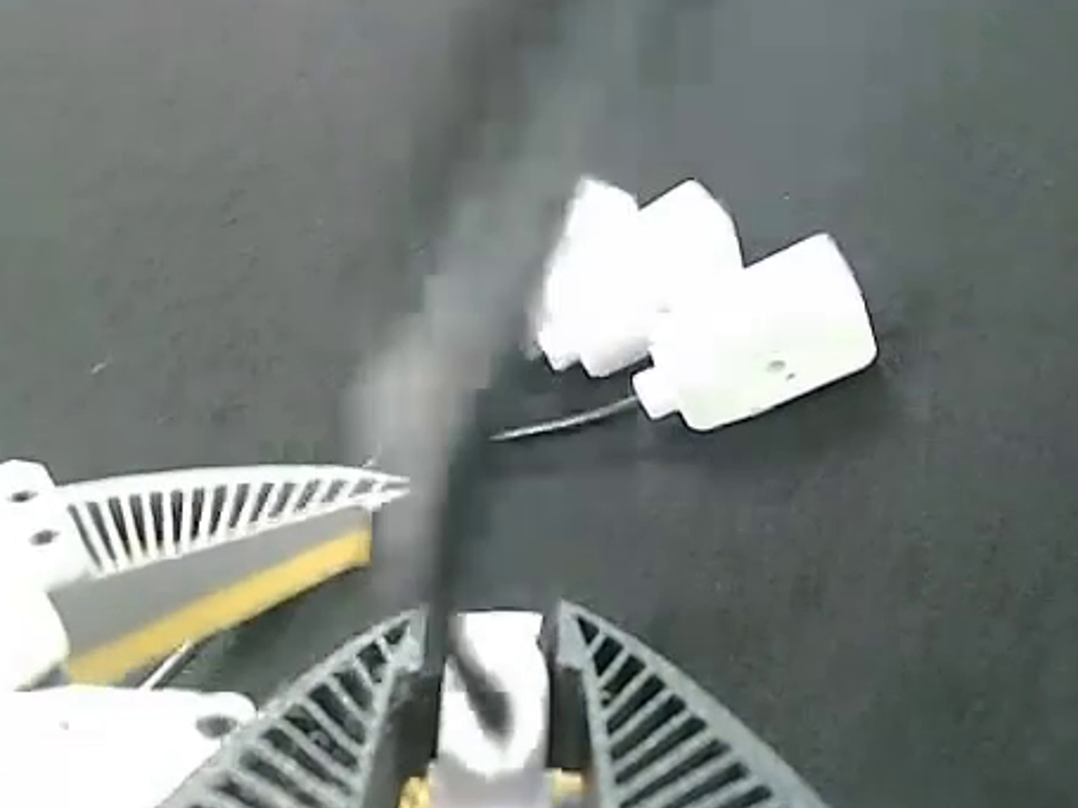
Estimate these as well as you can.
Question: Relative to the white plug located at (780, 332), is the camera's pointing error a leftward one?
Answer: yes

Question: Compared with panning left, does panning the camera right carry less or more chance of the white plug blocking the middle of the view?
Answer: more

